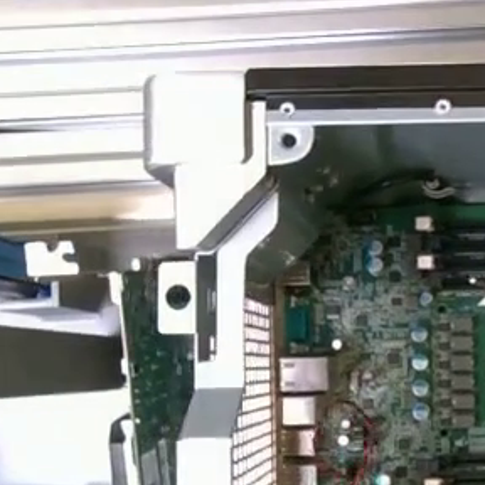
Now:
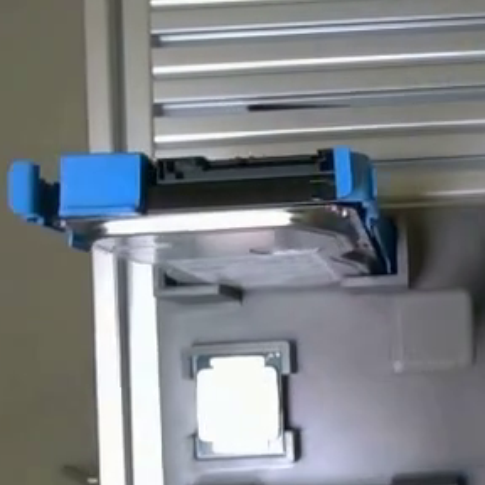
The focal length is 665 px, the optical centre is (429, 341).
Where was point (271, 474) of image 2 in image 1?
out of view
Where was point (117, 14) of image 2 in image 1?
out of view
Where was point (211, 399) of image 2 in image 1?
out of view
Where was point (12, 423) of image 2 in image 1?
out of view
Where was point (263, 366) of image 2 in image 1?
out of view
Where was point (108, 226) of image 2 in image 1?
out of view
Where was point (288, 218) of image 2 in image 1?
out of view
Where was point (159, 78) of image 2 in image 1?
out of view
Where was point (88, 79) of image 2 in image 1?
out of view
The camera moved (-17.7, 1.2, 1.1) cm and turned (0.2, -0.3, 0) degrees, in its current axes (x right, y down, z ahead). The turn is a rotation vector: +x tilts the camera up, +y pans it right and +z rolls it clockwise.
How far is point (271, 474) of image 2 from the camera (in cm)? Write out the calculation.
In image 1: out of view, so can't triangulate
Depth by eye ≈ 36.0 cm
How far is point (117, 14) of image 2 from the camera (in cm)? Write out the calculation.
In image 1: out of view, so can't triangulate
Depth by eye ≈ 38.2 cm
